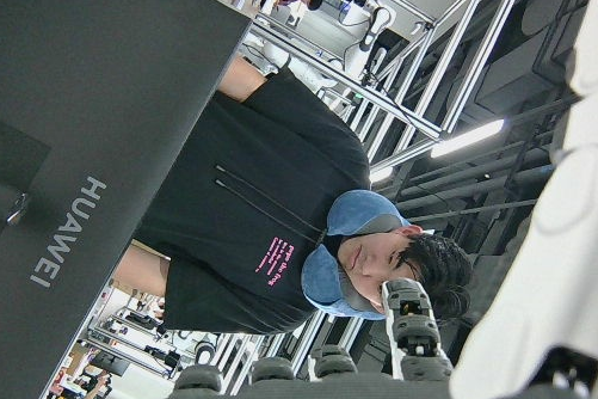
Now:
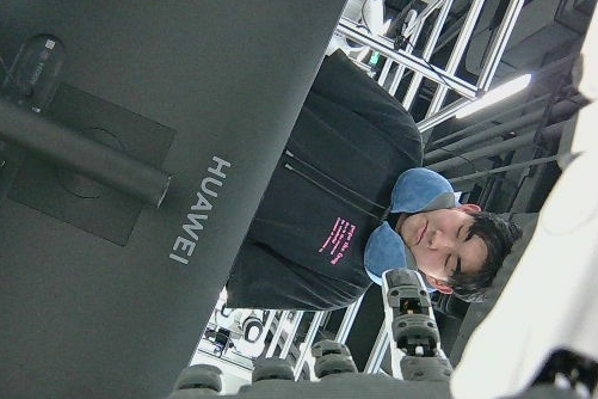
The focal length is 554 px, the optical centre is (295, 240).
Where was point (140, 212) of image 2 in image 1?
[1, 230]
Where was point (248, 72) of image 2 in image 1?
[135, 92]
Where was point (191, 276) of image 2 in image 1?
[55, 300]
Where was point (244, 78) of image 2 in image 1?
[129, 97]
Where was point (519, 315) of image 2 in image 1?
on the gripper
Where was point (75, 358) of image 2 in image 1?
out of view
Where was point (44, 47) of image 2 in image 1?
out of view
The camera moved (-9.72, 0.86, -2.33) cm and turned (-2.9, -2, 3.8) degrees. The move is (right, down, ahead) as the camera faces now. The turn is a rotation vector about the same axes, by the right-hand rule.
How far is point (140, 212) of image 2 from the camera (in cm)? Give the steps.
Match in image 1: (1, 230)
Lens distortion: small
Without the rotation = (1, 230) rotated by (2.9, 2, -3.8) degrees = (24, 221)
Disparity in x = 24 - 140 = -116 px
Pixels from centre = 24 - 295 = -271 px
Depth = (focal length * move right - pixels from centre * move ahead) / disparity = (554 * (-9.72) - (-271) * (-2.33)) / (-116) = (-5384.88 - 631.43) / (-116) = -6016.31 / (-116) = 51.9 cm
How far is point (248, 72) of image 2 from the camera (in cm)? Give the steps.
Match in image 1: (135, 92)
Lens distortion: small
Without the rotation = (135, 92) rotated by (2.9, 2, -3.8) degrees = (143, 74)
Disparity in x = 143 - 248 = -105 px
Pixels from centre = 143 - 295 = -152 px
Depth = (focal length * move right - pixels from centre * move ahead) / disparity = (554 * (-9.72) - (-152) * (-2.33)) / (-105) = (-5384.88 - 354.16) / (-105) = -5739.04 / (-105) = 54.7 cm
